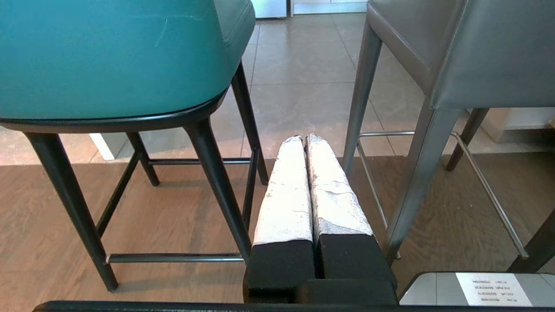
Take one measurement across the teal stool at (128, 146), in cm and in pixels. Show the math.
Physical size ~ 53.0 cm
Endpoints: (31, 146), (259, 146)
Size in the image = 259 - 31 = 228 px
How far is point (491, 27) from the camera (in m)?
0.319
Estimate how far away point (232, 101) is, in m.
1.437
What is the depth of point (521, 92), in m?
0.377
